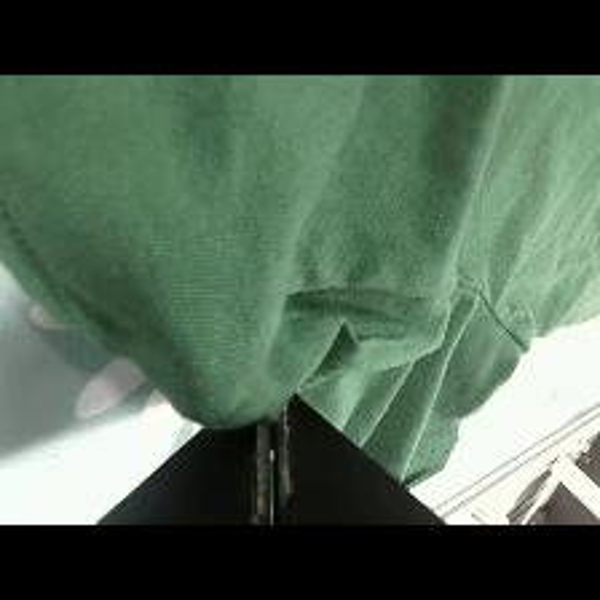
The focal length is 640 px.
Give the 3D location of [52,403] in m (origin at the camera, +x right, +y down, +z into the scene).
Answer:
(-0.045, 0.018, 0.127)

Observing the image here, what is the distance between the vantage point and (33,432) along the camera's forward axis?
0.421 feet

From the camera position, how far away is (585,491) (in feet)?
1.98

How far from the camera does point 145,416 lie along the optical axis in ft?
0.49

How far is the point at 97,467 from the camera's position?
0.484 feet

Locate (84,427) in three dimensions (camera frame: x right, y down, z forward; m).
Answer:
(-0.042, 0.025, 0.137)

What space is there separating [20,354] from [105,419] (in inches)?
1.18

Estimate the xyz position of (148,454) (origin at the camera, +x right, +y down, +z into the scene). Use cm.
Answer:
(-3.2, 3.5, 15.7)

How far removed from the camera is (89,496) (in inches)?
5.95

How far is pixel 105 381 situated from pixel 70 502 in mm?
35

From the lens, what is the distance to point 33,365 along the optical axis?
0.12 m

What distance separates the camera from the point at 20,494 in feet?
0.45

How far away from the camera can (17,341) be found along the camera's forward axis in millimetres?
114

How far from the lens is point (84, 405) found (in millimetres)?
133
